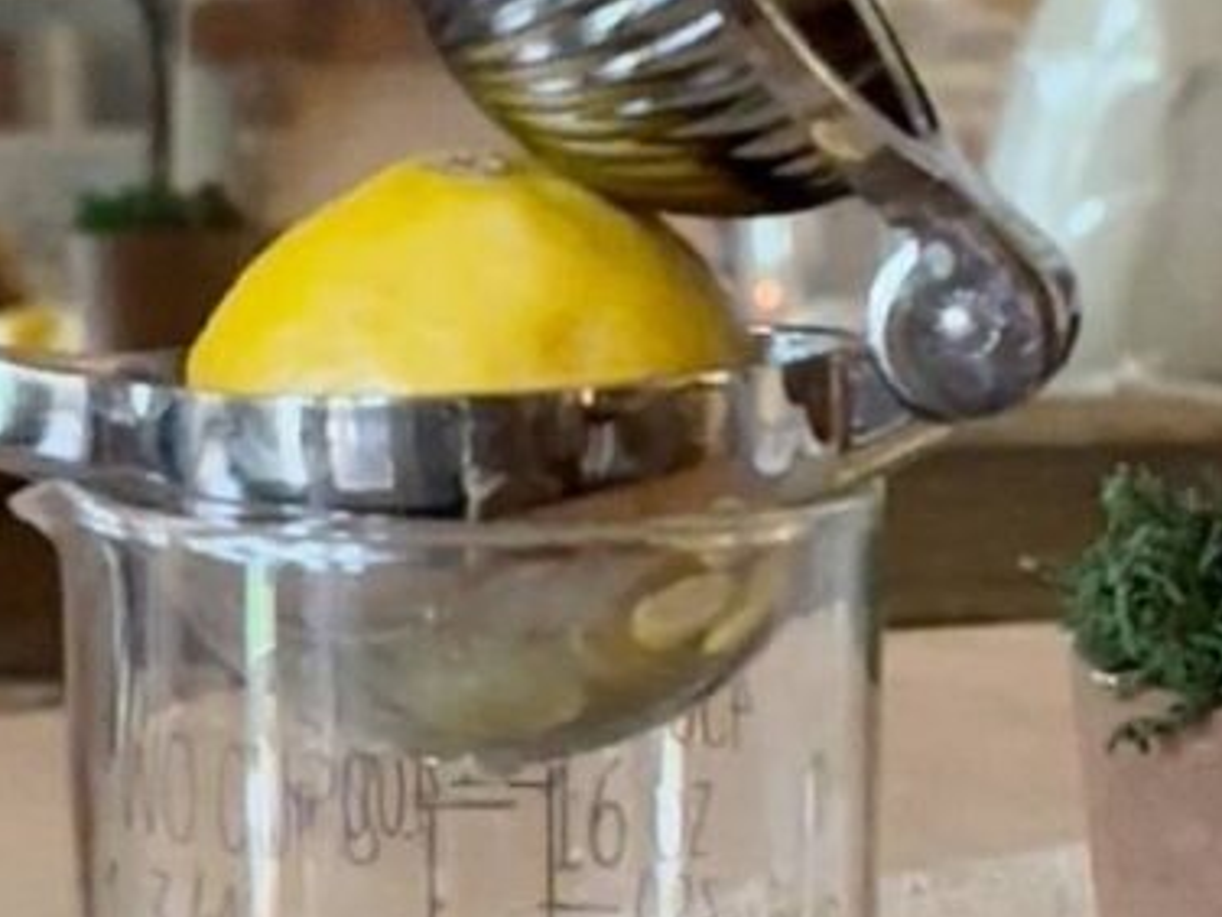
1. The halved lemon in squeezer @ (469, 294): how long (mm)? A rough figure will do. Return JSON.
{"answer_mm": 56}
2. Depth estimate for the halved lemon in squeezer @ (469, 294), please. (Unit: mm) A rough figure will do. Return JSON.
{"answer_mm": 616}
